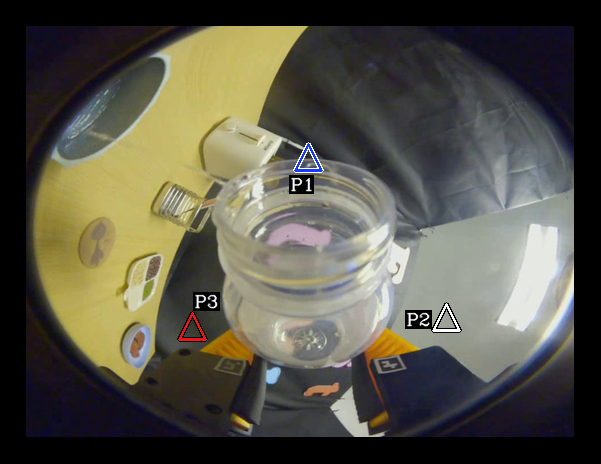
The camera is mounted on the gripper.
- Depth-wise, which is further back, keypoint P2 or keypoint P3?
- keypoint P2
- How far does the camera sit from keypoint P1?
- The camera is 0.955 metres from keypoint P1.
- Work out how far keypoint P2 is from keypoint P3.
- approx 1.528 metres
